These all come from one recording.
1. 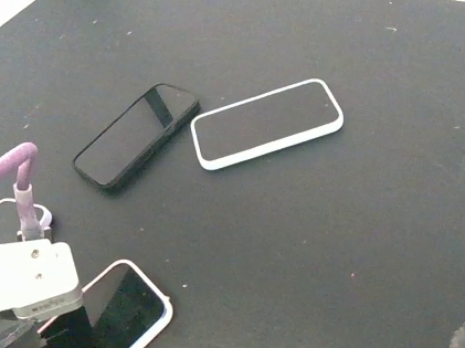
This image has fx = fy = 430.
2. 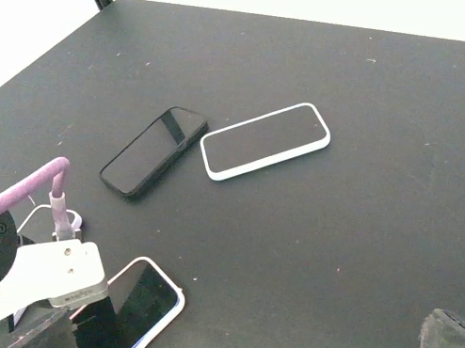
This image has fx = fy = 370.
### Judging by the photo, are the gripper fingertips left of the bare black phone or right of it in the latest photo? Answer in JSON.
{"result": "right"}

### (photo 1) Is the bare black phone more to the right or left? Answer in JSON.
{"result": "left"}

